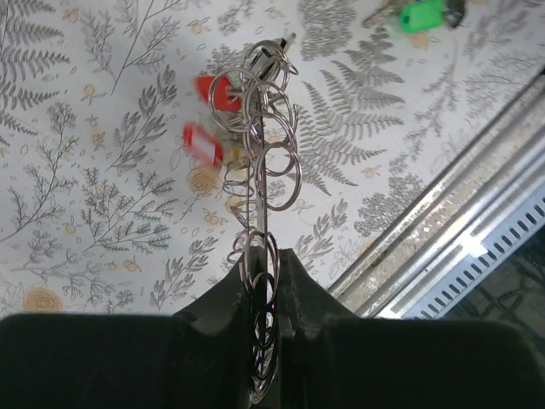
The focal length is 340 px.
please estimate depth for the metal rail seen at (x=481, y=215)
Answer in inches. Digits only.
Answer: 14
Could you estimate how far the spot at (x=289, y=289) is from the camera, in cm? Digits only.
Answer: 9
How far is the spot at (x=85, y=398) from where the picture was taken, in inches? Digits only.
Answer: 1
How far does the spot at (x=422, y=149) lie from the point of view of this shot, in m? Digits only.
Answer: 0.33
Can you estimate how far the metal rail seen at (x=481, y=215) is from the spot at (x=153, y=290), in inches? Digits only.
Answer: 14
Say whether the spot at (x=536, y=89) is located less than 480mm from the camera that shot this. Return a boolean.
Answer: True
